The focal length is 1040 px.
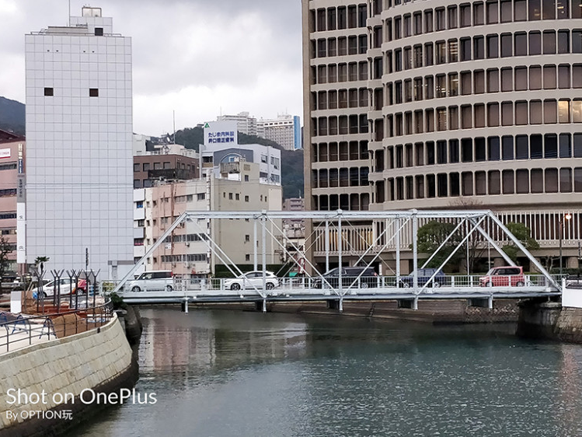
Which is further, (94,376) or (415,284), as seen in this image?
(415,284)

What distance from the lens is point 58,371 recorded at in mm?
32630

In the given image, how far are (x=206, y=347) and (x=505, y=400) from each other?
25950mm

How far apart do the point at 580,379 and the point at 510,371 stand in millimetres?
4125

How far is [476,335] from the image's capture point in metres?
68.8

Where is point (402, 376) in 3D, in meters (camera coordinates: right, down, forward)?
(5.08, 7.18, 47.00)

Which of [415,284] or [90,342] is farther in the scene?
[415,284]

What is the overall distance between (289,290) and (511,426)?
27.5m

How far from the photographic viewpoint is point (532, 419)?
35.8 m

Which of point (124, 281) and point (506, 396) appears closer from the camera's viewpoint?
point (506, 396)

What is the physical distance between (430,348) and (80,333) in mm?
28569

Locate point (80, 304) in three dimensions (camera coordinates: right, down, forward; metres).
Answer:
(-12.17, 4.96, 60.07)

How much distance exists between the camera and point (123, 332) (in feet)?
163

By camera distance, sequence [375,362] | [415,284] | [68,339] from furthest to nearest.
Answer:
[415,284] > [375,362] > [68,339]

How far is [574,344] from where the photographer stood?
60070 millimetres

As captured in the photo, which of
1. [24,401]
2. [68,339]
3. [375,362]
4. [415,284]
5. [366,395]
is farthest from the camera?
[415,284]

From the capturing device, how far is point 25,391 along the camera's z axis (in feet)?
96.4

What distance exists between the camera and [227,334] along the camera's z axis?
72.3 m

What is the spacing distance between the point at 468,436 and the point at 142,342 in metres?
35.7

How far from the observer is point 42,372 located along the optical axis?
31.2 metres

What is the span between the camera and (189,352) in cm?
5889

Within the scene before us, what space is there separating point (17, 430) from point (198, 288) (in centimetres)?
3713

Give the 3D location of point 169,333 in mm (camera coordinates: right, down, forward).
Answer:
(-8593, 8128, 73619)
